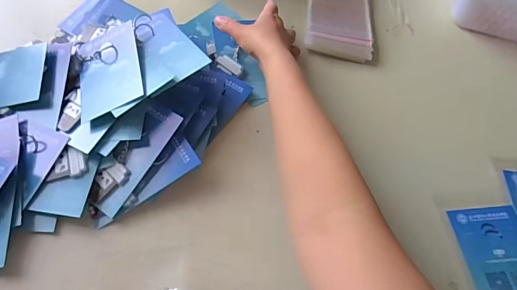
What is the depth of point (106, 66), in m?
0.463
